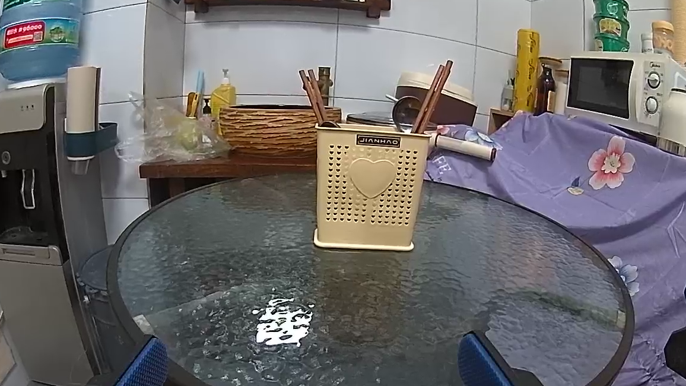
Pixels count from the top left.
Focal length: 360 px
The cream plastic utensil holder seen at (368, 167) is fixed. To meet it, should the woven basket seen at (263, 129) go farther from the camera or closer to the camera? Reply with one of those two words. closer
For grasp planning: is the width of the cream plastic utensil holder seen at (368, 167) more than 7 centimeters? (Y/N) Y
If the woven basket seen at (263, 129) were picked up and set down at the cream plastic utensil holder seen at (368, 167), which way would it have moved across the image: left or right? right
